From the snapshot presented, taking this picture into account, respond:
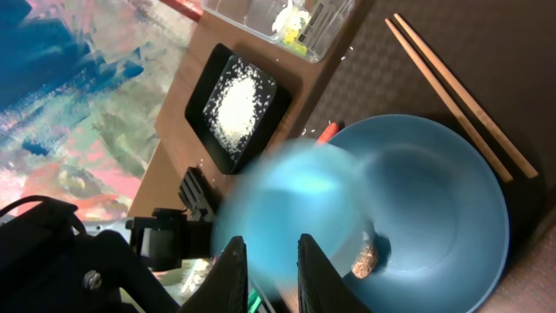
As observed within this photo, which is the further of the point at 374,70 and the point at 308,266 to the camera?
the point at 374,70

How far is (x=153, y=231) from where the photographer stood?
0.388 metres

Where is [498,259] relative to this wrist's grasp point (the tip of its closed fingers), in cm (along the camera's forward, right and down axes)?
(10.9, 16.3, 4.2)

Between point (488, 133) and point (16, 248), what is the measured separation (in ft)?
1.122

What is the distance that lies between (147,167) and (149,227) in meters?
0.656

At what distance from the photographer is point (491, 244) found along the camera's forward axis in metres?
0.216

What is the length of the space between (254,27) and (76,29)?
0.467 meters

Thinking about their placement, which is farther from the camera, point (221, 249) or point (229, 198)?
point (229, 198)

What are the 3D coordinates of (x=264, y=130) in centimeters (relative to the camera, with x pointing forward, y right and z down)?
(46.9, -1.8, -4.0)

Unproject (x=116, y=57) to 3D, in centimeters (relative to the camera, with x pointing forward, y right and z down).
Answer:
(77.3, -43.8, -26.8)

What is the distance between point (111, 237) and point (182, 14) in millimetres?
824

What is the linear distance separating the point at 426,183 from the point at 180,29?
79.6 centimetres

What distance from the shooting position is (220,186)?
56.6 centimetres

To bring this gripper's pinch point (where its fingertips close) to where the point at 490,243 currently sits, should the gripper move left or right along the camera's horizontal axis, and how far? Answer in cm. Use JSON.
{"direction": "right", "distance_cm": 16.8}

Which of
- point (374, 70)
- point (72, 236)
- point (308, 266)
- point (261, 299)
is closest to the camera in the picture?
point (308, 266)

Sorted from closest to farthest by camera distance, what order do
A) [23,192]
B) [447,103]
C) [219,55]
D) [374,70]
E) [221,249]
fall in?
1. [447,103]
2. [374,70]
3. [221,249]
4. [219,55]
5. [23,192]

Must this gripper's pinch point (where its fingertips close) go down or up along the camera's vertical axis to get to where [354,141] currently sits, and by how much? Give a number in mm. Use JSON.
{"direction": "up", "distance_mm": 50}

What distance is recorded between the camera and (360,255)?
0.974 ft

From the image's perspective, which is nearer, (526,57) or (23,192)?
(526,57)

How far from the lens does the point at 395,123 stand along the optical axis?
0.941ft

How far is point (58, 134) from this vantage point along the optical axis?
0.785m

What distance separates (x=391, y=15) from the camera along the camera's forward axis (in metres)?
0.363

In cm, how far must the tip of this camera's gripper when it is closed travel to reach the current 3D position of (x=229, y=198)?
45.2

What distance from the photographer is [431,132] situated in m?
0.264

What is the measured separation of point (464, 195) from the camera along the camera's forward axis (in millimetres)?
258

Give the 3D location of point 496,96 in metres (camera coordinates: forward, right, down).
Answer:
(0.264, 0.209, -0.055)

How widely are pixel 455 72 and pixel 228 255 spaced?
31.7 centimetres
